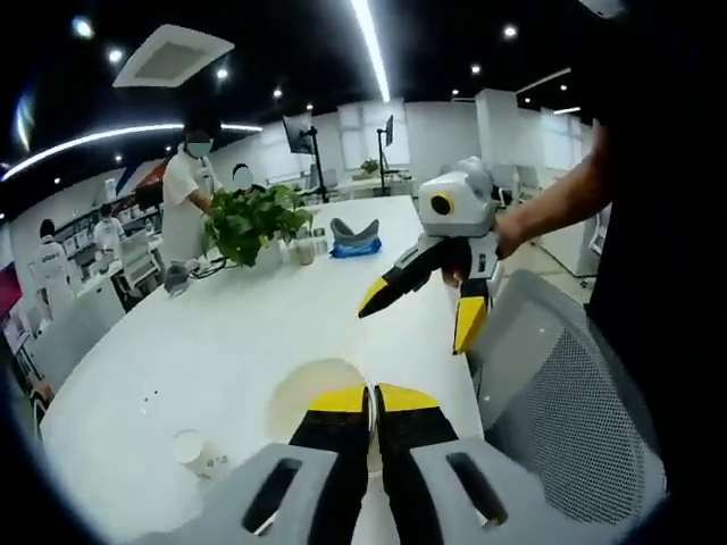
what depth is the potted plant @ (259, 224) at
[metres]
=> 0.68 m
Please tell me the depth of point (350, 323) as seen from the camera. [metres]
=> 0.50 m
What distance is point (518, 262) from the camera at (metres)?
=> 2.25 m
In terms of distance to the camera, which is greater: point (354, 349) or point (500, 130)?
=> point (500, 130)
What is the depth value of point (389, 101) (metres)?
=> 4.63 m
